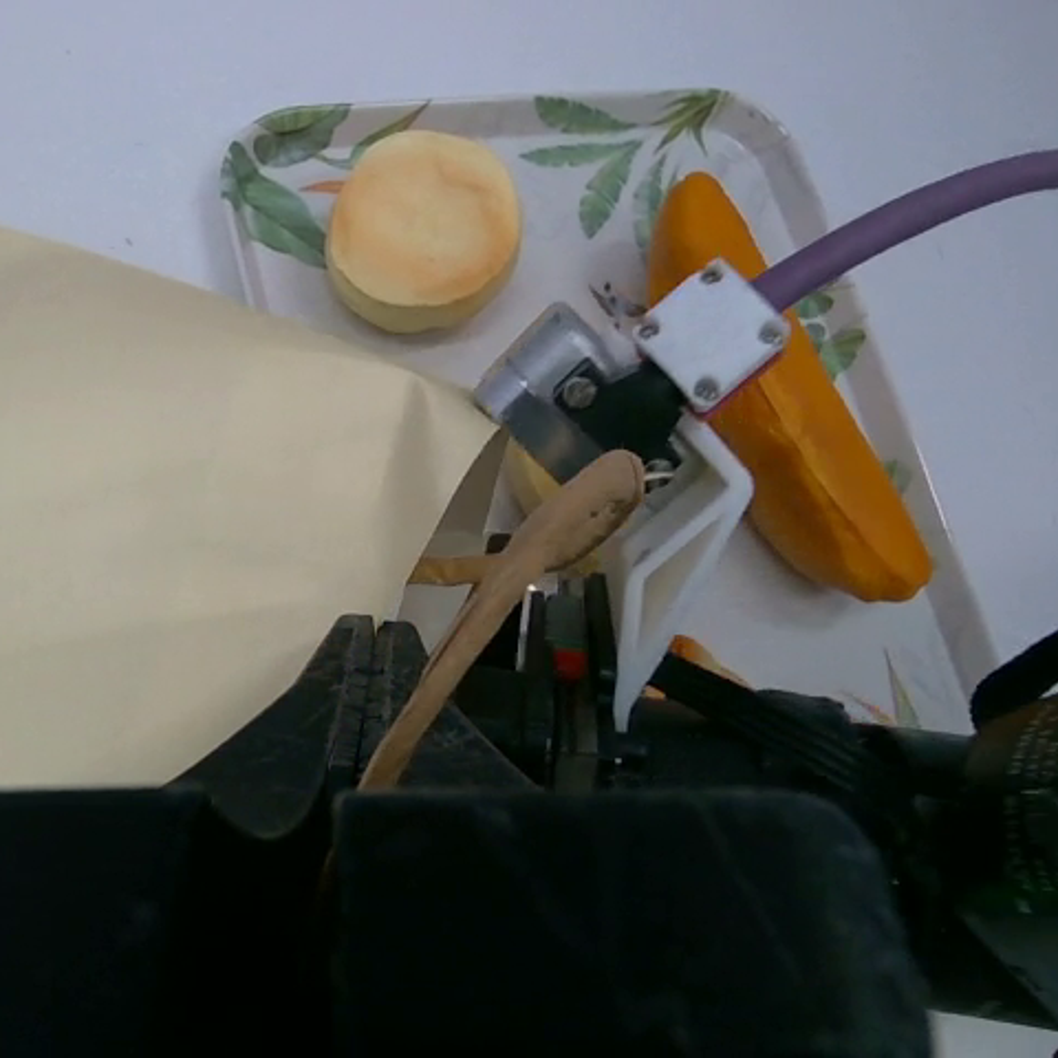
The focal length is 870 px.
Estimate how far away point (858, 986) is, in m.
0.03
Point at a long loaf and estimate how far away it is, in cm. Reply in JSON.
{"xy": [790, 430], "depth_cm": 34.8}
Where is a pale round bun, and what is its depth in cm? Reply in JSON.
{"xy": [419, 225], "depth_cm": 33.8}
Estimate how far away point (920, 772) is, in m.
0.16
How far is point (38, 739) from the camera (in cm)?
23.2
